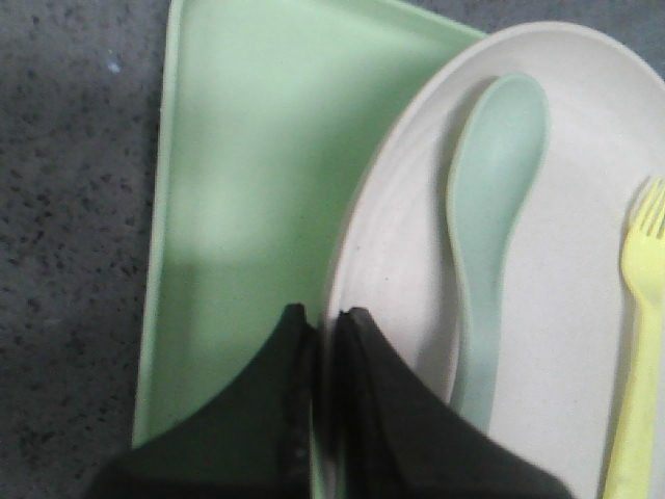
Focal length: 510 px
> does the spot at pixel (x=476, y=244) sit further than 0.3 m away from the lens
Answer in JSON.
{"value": false}
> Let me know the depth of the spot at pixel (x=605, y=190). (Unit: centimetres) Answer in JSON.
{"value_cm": 21.7}
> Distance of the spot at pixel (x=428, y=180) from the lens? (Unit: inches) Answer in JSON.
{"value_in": 6.7}
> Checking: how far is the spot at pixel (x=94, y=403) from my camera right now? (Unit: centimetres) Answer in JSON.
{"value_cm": 14.2}
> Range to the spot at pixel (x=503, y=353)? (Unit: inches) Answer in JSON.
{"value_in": 7.3}
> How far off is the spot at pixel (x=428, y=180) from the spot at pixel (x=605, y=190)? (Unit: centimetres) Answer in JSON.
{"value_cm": 9.6}
